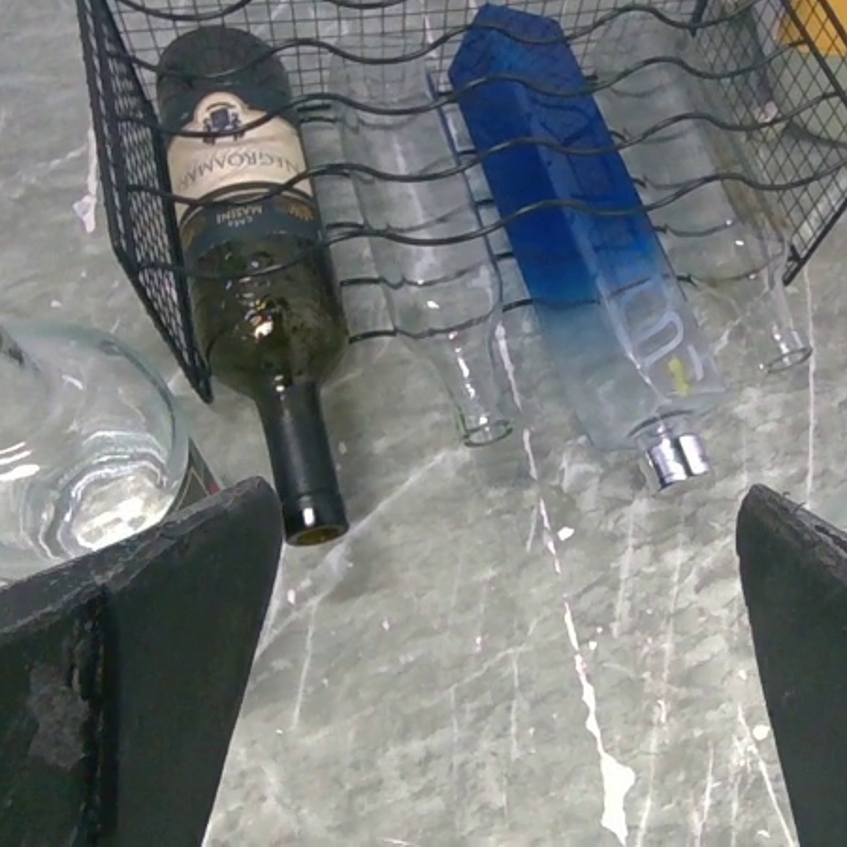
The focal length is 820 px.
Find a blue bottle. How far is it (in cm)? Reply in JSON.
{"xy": [627, 347], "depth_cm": 40.7}
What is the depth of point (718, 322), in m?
0.513
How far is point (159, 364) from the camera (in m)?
0.443
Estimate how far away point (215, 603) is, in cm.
11.7
